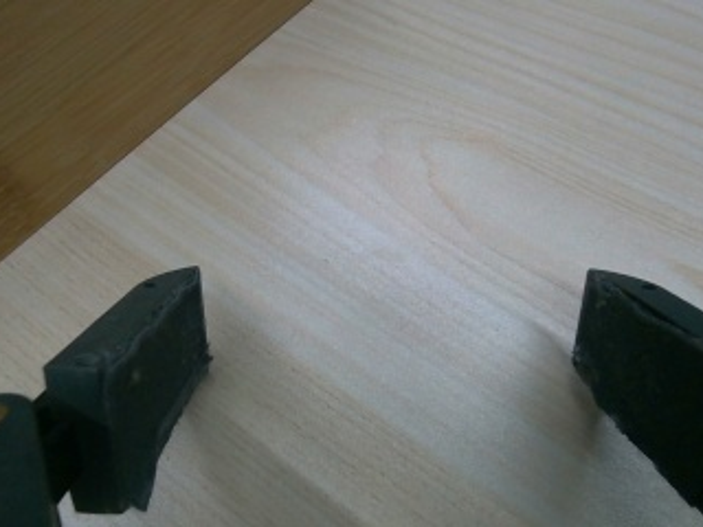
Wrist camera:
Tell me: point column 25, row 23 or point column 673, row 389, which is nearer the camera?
point column 673, row 389
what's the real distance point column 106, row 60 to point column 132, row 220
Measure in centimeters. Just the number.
3.8
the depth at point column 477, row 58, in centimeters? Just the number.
15.0
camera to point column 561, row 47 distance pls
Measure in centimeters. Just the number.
15.3
